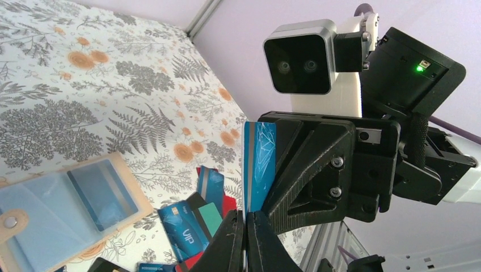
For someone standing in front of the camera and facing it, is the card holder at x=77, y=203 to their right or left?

right

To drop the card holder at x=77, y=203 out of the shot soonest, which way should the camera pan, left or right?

right

